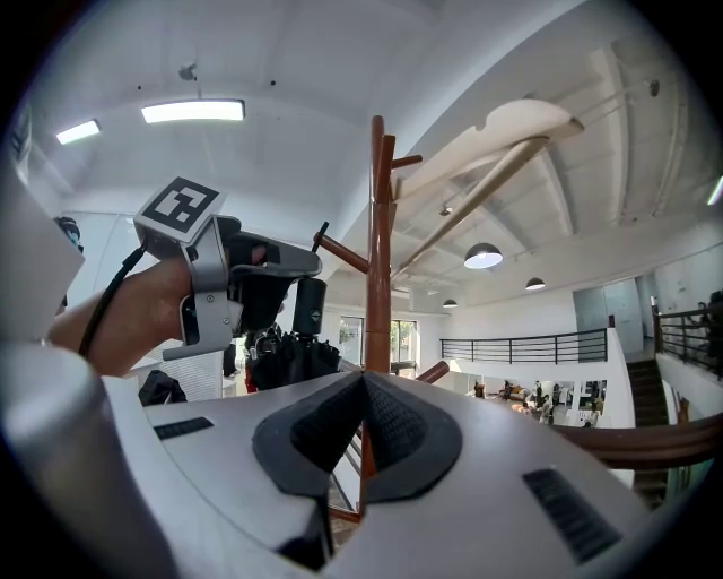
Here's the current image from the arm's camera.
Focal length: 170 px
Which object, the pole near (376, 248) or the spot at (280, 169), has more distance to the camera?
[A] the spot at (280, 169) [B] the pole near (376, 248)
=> [A]
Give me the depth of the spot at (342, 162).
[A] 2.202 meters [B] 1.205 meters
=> [A]
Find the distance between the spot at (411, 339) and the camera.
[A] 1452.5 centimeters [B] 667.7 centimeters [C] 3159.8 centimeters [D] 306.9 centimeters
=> [B]
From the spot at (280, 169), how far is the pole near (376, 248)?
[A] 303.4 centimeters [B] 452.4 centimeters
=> [A]
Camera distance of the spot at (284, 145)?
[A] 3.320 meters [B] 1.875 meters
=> [B]
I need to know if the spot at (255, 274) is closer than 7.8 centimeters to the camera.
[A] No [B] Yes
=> [A]
